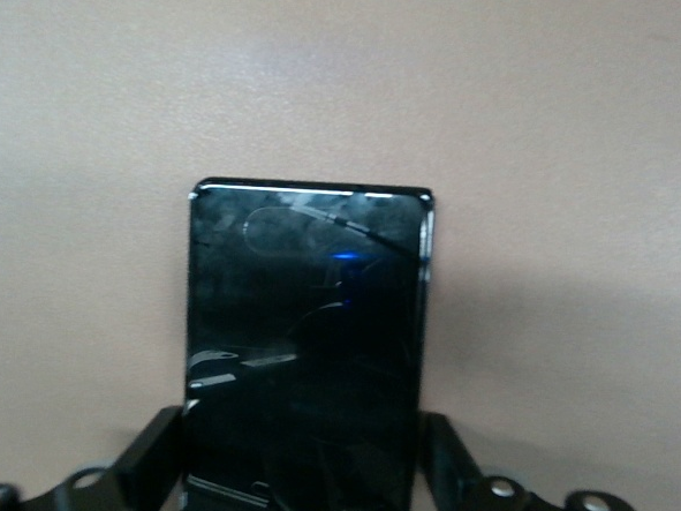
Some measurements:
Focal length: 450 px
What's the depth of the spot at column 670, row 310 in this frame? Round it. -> 14cm
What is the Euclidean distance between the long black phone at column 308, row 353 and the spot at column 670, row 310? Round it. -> 11cm
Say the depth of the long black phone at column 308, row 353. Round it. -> 13cm
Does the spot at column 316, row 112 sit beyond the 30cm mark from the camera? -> no
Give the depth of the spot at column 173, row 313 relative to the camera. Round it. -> 14cm
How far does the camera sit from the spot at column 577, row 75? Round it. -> 13cm
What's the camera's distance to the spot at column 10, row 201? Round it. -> 14cm
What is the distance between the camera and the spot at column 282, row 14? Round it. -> 13cm
